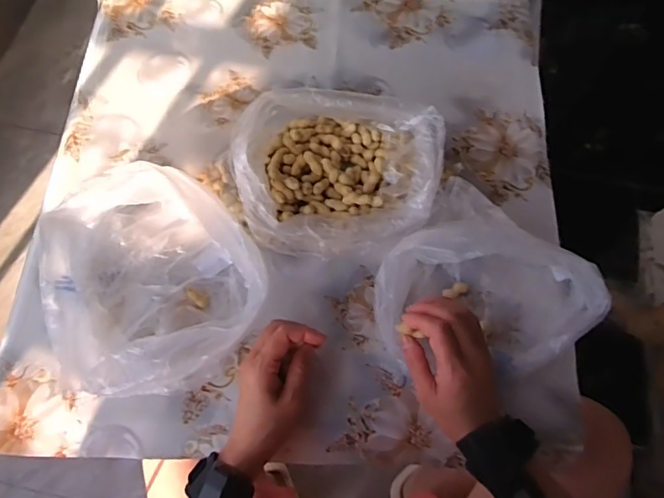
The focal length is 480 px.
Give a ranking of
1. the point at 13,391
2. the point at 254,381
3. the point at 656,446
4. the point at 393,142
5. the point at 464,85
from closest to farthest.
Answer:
the point at 254,381 → the point at 13,391 → the point at 393,142 → the point at 464,85 → the point at 656,446

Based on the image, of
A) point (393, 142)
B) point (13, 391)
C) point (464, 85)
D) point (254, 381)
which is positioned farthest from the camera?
point (464, 85)

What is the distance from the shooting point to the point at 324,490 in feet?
3.000

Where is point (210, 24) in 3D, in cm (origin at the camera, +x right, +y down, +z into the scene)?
(-17.2, -31.7, 68.4)

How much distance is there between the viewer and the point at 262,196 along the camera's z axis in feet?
1.613

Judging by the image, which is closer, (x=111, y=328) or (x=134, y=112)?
(x=111, y=328)

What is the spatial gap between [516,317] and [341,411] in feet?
0.710

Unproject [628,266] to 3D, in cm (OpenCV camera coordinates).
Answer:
(60.3, 3.6, 100.4)

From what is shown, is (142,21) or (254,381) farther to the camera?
(142,21)

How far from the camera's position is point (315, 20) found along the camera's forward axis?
68.7cm

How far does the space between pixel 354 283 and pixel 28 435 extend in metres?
0.362

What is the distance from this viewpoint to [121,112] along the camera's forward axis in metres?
0.622

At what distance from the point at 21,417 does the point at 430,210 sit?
467 mm

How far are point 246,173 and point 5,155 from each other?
1035 millimetres

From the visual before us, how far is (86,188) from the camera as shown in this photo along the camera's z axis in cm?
47.3

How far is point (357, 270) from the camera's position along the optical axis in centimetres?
54.2

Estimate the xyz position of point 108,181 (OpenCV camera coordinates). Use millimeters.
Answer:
(-230, -69, 490)

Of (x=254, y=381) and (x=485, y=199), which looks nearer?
(x=254, y=381)

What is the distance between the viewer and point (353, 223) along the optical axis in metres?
0.514

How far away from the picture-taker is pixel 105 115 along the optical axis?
617 mm

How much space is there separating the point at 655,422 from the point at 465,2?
0.776 metres

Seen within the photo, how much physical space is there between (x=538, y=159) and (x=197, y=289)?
0.443 m

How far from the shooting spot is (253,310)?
0.450 meters
